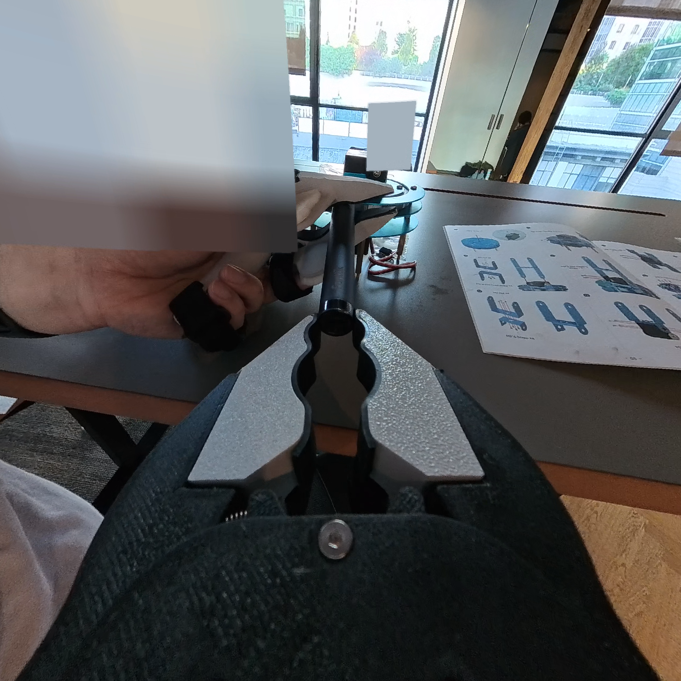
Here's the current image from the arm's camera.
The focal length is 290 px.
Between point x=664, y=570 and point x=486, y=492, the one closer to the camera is point x=486, y=492.
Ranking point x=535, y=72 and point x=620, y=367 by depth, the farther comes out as point x=535, y=72.
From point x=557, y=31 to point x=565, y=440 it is 329.4 cm.
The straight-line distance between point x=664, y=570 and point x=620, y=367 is 160.4 cm.
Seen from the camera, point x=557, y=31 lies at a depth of 205.7 cm.
